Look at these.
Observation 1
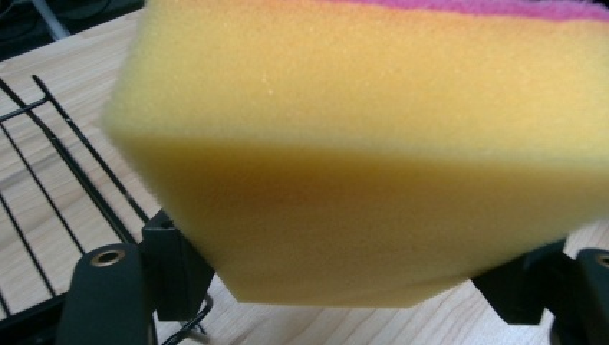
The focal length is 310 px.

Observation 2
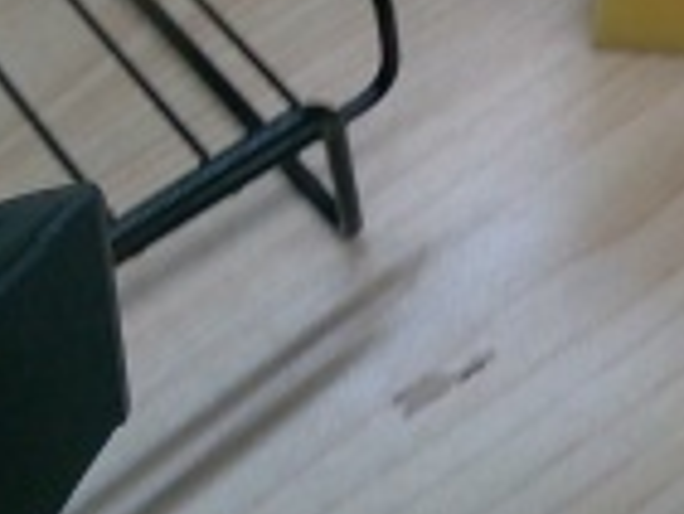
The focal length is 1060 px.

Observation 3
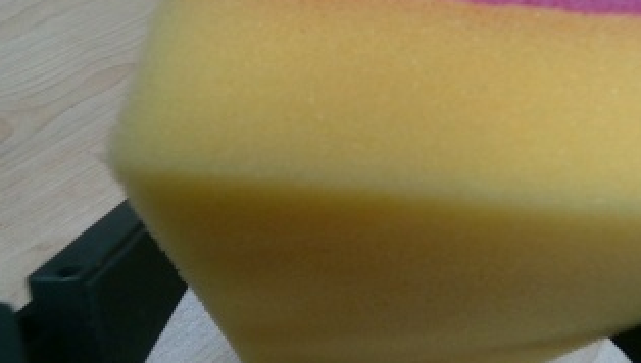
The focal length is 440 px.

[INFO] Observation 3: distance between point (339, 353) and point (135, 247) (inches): 2
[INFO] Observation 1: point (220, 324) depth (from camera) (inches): 7
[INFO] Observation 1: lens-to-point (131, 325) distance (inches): 2
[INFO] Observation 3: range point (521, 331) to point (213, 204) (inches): 2
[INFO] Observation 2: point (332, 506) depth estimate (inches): 7
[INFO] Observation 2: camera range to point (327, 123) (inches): 7
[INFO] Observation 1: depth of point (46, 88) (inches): 10
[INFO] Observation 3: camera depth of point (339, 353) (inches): 4
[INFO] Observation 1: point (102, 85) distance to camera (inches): 11
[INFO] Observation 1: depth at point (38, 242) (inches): 8
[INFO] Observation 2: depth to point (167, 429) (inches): 8
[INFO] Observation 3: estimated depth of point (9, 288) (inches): 5
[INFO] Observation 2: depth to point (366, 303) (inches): 8
